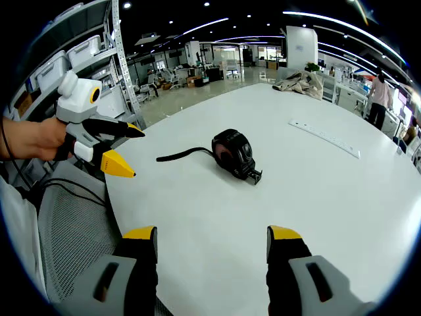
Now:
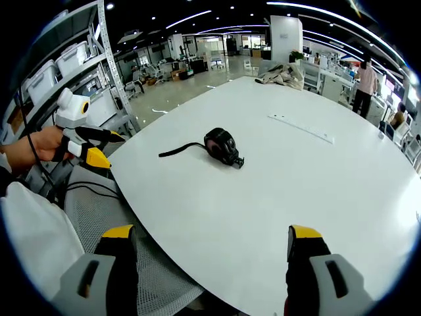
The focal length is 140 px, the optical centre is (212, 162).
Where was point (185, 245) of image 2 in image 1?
[173, 278]
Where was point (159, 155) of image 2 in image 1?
[157, 159]
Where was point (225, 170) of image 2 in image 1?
[236, 185]
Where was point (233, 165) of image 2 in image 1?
[247, 180]
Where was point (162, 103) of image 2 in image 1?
[176, 108]
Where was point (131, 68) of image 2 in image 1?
[147, 72]
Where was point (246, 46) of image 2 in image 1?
[262, 57]
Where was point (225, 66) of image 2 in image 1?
[241, 76]
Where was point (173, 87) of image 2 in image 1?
[187, 94]
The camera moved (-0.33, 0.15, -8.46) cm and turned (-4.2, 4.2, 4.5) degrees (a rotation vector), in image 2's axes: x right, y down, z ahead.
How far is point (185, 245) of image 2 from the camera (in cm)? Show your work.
In image 1: (173, 278)
Lens distortion: too large to triangulate
Estimated depth ≈ 24.6 cm
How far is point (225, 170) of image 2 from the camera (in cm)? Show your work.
In image 1: (236, 185)
Lens distortion: small
With the camera's turn undone = (236, 185) rotated by (4.2, -4.2, -4.5) degrees = (227, 173)
Disparity in y = 173 − 170 = 3 px, too small to triangulate
Estimated depth ≈ 36.4 cm
